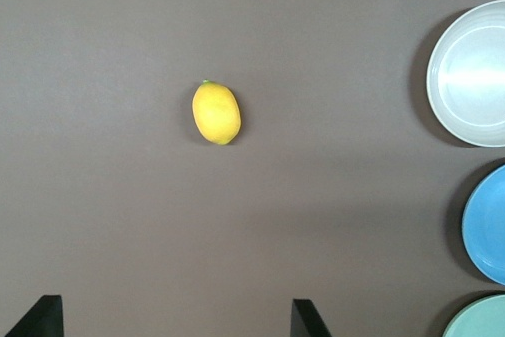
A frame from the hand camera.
If we only count the gripper's forward direction, how far is the lemon from the fingertips? -> 0.368 meters
In the left-right direction, how far is the lemon from the fingers? -> 0.027 meters right
Looking through the gripper camera, what's the vertical distance between the gripper's aim line and the lemon? -> 0.113 meters up
